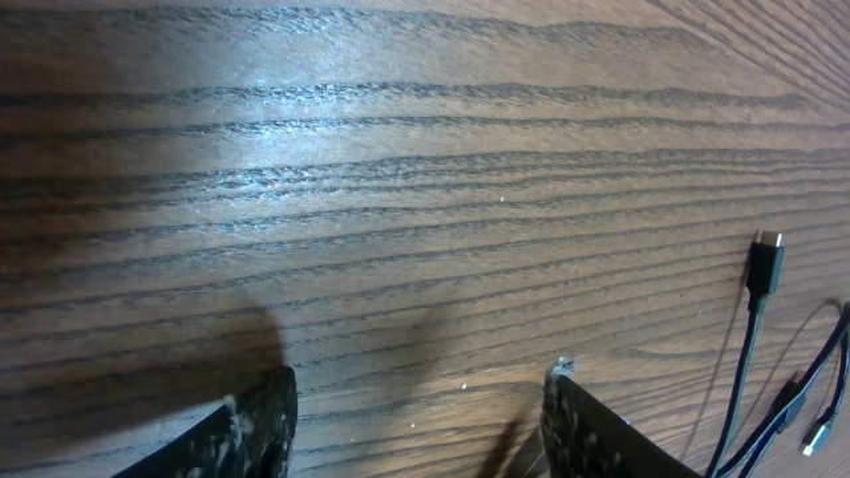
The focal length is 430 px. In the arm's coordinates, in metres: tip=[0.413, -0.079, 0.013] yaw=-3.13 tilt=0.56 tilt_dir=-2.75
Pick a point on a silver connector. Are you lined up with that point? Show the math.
Silver connector: pixel (768, 238)
Where the gripper would land: (380, 349)
Gap right in the picture ~ 0.205 m
Gap up in the picture ~ 0.007 m
Picture right, in the arm's axes = (cos(yaw), sin(yaw)) = (cos(-3.13), sin(-3.13)) = (-1.000, -0.012)
Picture up, in the arm's axes = (-sin(yaw), cos(yaw)) = (0.012, -1.000)
Move = gap right * picture right + gap up * picture up = 0.205 * (-1.000, -0.012) + 0.007 * (0.012, -1.000) = (-0.205, -0.009) m
Target = tip + move = (0.413, -0.079) + (-0.205, -0.009) = (0.208, -0.088) m
Length of the move = sqrt((-0.205)**2 + (-0.009)**2) = 0.205 m
Lined up (within 0.02 m)? 0.205 >= 0.02, so no
